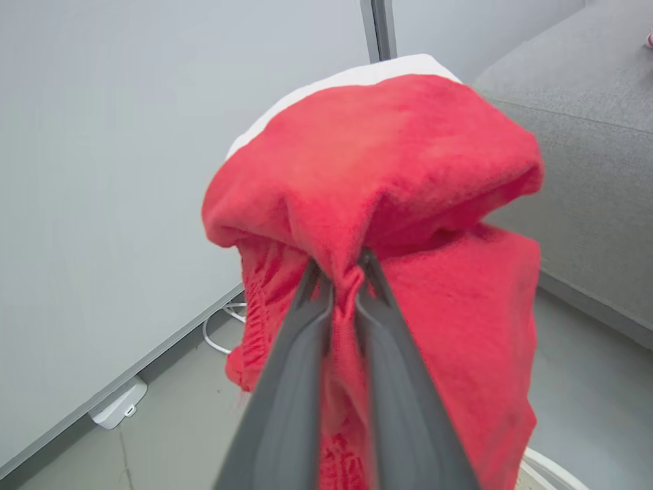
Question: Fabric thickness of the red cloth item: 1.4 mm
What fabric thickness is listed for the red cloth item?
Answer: 1.4 mm

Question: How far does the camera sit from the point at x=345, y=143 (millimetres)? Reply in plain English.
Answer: I'd estimate 101 mm.

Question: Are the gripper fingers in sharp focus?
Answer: No, they're blurry up close

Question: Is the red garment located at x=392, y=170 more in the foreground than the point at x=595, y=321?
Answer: Yes.

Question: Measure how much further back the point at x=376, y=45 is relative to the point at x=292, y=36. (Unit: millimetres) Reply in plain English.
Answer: The gap is 101 mm.

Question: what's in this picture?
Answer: A gripper with two dark fingers pinches a bunched red cloth item with a white edge, above a grey floor next to pale panels and a grey upholstered surface.

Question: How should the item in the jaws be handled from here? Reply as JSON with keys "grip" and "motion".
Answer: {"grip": "keep the jaws closed on the bunched fabric", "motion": "move slowly so the hanging cloth doesn't swing or snag"}

